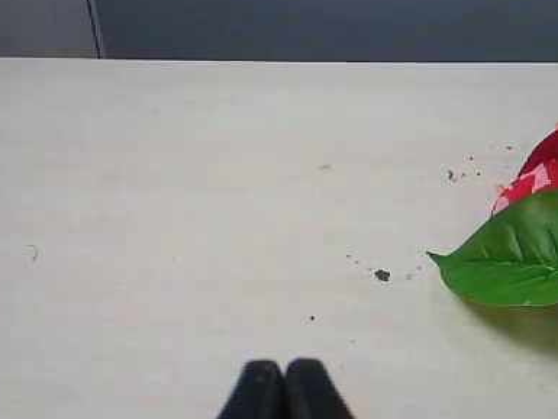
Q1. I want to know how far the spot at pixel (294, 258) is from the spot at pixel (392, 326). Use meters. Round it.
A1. 0.08 meters

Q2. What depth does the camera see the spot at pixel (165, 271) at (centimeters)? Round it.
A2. 41 centimeters

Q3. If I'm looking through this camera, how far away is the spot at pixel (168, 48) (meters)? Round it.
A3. 0.89 meters

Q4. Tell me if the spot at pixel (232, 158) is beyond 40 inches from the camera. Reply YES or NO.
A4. NO

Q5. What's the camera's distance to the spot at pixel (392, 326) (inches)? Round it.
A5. 15 inches

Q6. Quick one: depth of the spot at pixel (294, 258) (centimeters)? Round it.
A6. 42 centimeters

